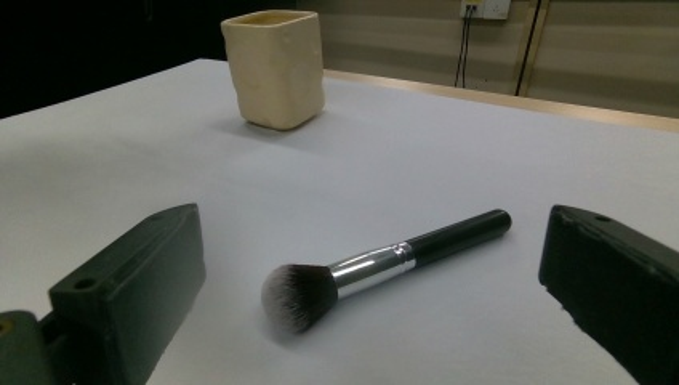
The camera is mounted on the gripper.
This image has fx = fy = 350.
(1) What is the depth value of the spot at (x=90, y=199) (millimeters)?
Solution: 292
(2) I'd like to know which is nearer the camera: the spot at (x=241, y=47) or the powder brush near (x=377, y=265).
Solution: powder brush near (x=377, y=265)
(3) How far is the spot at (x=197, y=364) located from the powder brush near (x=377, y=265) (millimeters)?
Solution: 104
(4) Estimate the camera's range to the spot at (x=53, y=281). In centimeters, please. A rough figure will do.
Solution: 22
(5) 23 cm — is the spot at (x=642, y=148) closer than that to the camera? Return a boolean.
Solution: false
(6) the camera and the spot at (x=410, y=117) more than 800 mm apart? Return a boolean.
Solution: false
